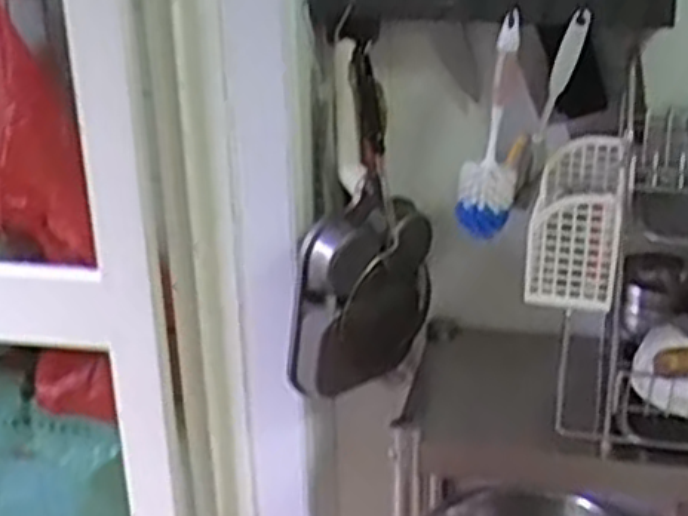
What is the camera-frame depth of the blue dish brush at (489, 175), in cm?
115.2
